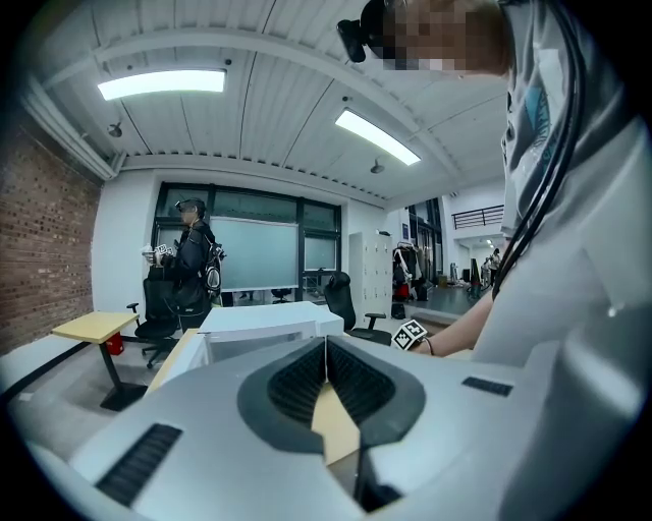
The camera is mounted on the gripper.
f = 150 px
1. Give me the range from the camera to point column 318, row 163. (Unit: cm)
240.4 centimeters
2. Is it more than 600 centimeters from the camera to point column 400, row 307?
nope
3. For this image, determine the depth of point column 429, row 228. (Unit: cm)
471.7 centimeters
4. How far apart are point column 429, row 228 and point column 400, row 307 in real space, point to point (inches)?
125.3 inches
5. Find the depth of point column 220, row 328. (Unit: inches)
14.7 inches
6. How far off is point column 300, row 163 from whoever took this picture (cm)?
237.0 centimeters
